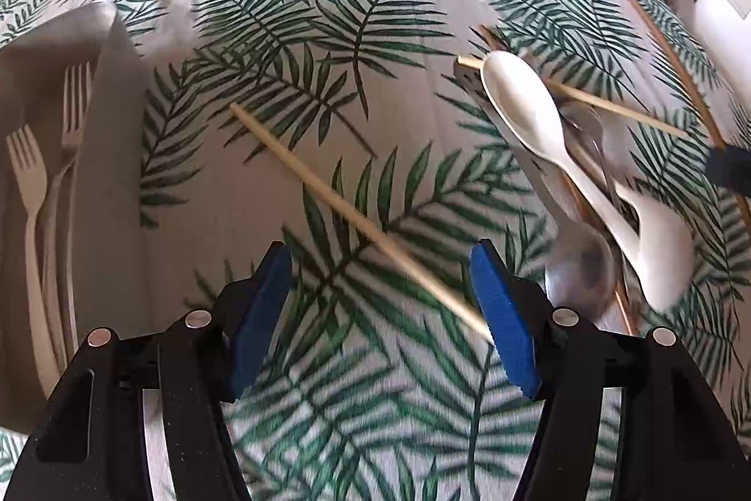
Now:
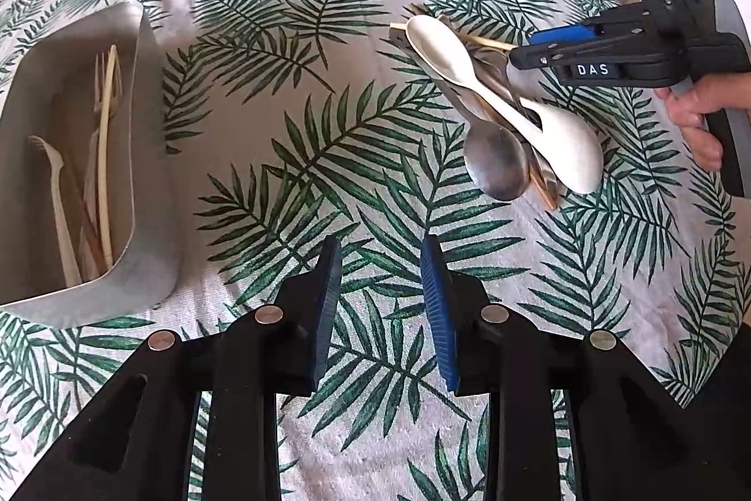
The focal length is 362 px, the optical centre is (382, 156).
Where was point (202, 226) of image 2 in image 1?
hidden
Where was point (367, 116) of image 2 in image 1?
[420, 200]
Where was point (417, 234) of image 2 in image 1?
[472, 381]
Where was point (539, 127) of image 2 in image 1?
[635, 229]
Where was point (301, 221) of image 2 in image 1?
[319, 356]
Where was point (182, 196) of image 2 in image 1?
[157, 296]
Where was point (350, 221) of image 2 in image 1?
[385, 361]
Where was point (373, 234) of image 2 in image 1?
[415, 379]
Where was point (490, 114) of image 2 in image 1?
[579, 204]
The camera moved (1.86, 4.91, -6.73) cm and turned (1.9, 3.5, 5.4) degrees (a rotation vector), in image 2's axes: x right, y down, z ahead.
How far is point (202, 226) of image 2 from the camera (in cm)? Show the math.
Same point in image 1: hidden, so can't triangulate
Depth by eye: about 17.6 cm
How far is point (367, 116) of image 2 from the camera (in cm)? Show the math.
Same point in image 1: (420, 200)
Lens distortion: small
Without the rotation = (420, 200) rotated by (-1.9, -3.5, -5.4) degrees = (402, 209)
Parallax in y = 209 - 116 = 93 px
Pixels from centre = 209 - 156 = 53 px
Depth = (focal length * move down - pixels from centre * move ahead) / parallax = (362 * 4.91 - 53 * (-6.73)) / 93 = (1777.42 - (-356.69)) / 93 = 2134.11 / 93 = 22.9 cm
